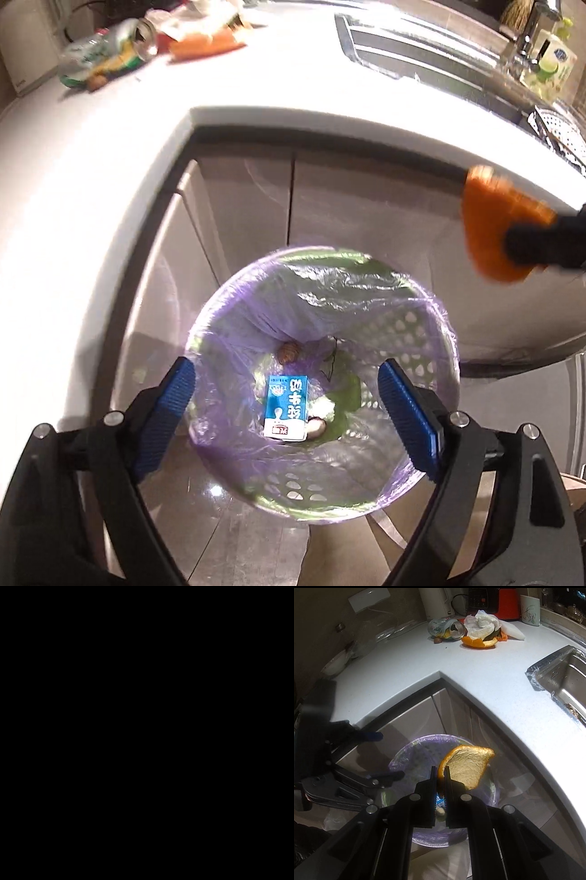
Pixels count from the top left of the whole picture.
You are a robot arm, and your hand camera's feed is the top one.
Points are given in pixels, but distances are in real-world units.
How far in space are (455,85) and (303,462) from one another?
0.45 meters

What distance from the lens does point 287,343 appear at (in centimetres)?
48.7

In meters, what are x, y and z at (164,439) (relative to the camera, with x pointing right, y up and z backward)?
(-0.043, -0.049, -0.076)

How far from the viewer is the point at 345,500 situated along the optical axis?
0.653 feet

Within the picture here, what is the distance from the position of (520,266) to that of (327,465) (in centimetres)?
30.4

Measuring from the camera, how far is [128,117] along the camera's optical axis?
0.464 feet

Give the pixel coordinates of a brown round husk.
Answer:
(287, 353)

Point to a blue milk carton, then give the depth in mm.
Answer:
[287,405], 423 mm

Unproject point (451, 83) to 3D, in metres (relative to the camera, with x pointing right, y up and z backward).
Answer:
(0.161, 0.210, -0.185)

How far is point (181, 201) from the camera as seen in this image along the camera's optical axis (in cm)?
19.1

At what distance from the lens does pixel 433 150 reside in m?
0.15

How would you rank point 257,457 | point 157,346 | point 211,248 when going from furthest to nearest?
point 211,248
point 257,457
point 157,346

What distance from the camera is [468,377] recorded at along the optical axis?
0.84 m

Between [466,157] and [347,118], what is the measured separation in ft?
0.29

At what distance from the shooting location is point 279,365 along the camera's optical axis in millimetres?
476

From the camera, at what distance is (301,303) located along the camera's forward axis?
28.8 cm

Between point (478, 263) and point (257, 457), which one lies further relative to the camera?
point (257, 457)

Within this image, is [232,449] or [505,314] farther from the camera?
[505,314]

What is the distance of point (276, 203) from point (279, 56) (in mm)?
146

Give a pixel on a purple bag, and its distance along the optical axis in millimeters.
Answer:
(421, 324), 274 millimeters
